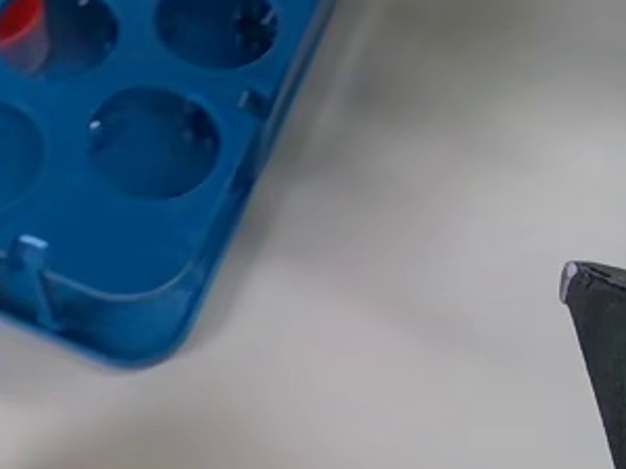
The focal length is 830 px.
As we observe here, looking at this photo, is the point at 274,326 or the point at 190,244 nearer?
the point at 190,244

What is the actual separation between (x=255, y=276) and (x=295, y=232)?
16 millimetres

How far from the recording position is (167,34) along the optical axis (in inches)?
7.24

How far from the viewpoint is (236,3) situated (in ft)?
0.624

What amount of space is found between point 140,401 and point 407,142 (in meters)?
0.102

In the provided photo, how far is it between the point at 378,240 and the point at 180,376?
0.205ft

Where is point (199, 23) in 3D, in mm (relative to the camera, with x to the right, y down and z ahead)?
(-27, -50, 193)

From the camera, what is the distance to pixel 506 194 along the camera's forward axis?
9.05 inches

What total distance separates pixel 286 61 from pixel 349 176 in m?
0.055

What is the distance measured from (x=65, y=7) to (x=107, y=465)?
0.108m

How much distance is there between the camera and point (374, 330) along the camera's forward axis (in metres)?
0.207

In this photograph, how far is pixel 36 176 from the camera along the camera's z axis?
0.160 metres

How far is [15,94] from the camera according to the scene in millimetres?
163

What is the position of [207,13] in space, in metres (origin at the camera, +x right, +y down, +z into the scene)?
(-0.025, -0.052, 0.193)

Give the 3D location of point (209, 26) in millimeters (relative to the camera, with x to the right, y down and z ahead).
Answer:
(-25, -50, 195)

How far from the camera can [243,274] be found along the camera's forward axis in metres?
0.211

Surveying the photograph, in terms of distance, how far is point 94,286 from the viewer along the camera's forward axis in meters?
0.148

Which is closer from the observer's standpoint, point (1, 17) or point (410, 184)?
point (1, 17)

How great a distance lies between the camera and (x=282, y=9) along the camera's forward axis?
185 mm

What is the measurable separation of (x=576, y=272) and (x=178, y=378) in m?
0.114
